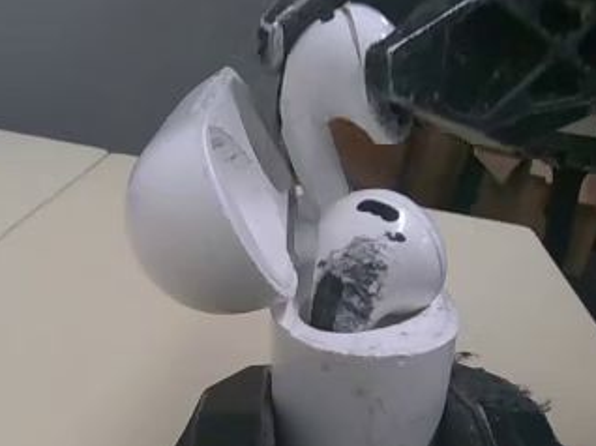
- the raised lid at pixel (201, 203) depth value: 7.5 centimetres
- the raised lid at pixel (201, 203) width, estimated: 1.8 centimetres
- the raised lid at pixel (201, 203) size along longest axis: 2.6 centimetres
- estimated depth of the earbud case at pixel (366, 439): 7.7 centimetres
